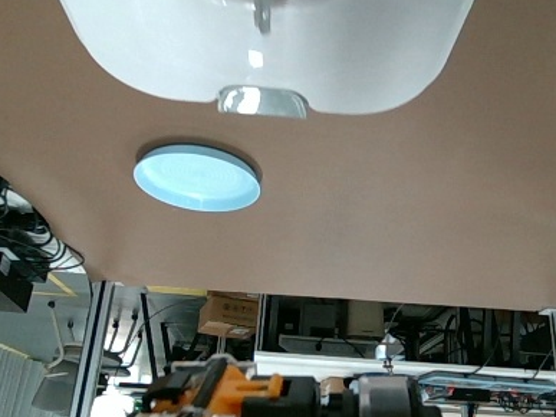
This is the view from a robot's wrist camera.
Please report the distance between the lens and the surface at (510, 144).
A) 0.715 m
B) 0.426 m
A
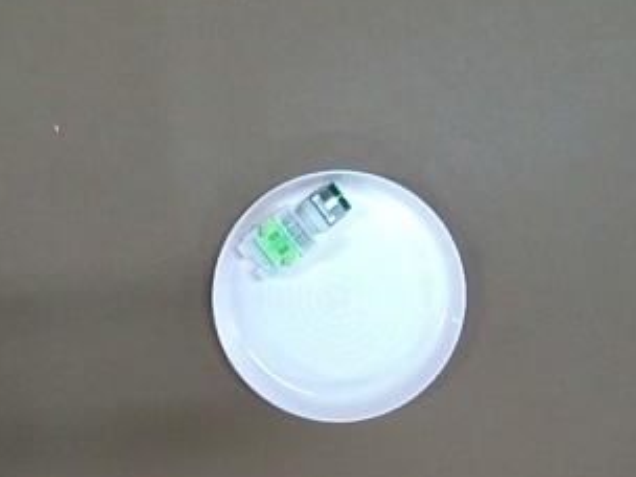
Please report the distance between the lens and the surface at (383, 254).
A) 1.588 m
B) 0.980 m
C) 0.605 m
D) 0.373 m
C
